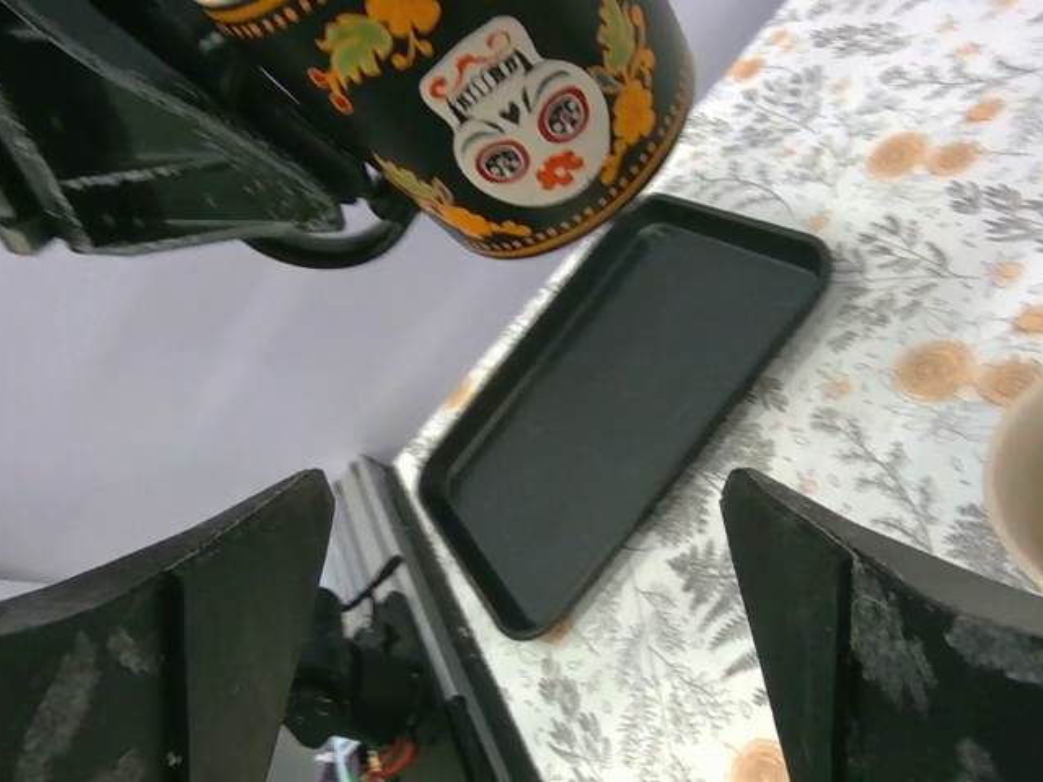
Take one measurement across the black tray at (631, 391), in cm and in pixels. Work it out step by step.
Physical span ~ 34.4 cm
Edge pixels: (466, 572), (749, 219)
Span in pixels = sqrt((749 - 466)**2 + (572 - 219)**2) = 452 px
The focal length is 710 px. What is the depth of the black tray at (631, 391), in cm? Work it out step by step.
Depth = focal length * physical span / span in pixels = 710 * 34.4 / 452 = 54.0 cm
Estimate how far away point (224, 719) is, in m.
0.099
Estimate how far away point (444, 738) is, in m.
0.492
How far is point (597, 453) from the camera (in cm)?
53.9
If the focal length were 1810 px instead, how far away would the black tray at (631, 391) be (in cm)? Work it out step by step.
Depth = focal length * physical span / span in pixels = 1810 * 34.4 / 452 = 137.8 cm
